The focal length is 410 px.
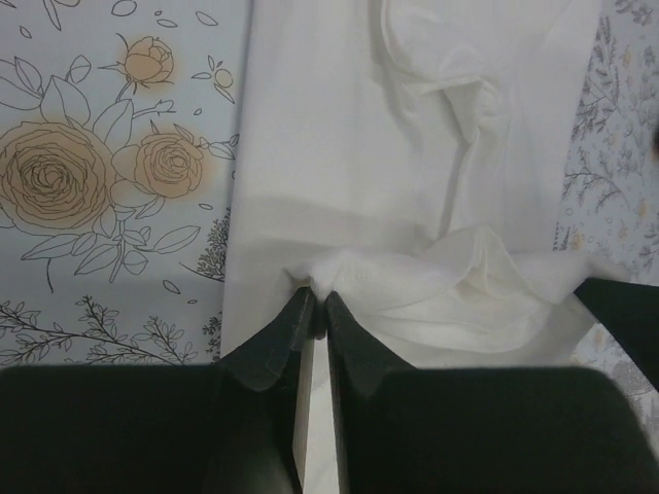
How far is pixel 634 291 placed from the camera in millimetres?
212

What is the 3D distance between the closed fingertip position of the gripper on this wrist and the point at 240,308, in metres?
0.051

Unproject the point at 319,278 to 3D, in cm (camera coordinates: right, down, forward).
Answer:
(-0.1, 1.0, 14.6)

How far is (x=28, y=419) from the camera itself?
3.2 centimetres

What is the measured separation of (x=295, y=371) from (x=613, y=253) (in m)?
0.395

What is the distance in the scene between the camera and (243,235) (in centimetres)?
18.1

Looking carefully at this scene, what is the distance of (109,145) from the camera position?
0.499 ft

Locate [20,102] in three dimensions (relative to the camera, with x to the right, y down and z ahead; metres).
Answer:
(-0.103, -0.051, 0.137)

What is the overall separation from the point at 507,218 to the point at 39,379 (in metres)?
0.283

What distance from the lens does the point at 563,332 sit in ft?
0.776

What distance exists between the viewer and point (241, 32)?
0.172m

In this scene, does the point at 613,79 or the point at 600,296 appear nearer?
the point at 600,296

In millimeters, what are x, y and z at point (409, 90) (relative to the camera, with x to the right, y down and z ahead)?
(45, -83, 208)

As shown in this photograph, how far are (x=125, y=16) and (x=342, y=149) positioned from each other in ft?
0.346

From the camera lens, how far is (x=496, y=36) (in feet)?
0.806

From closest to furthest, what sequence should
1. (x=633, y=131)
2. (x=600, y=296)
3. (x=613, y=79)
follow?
(x=600, y=296) → (x=613, y=79) → (x=633, y=131)

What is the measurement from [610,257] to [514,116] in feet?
0.626

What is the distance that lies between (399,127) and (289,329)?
15.1 centimetres

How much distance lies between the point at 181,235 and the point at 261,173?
4.4cm

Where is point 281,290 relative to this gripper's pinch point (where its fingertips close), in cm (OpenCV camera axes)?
(-1.8, 0.1, 4.3)

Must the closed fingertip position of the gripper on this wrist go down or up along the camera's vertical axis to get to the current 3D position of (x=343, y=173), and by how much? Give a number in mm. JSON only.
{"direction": "up", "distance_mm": 57}

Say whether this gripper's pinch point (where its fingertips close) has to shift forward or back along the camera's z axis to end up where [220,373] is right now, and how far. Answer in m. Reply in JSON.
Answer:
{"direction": "back", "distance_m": 0.115}

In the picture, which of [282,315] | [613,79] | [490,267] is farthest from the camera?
[613,79]

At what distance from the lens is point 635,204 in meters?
0.376

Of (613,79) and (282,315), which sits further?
(613,79)

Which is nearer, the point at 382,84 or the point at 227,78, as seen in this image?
the point at 227,78

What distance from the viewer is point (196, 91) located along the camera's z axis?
0.543 feet
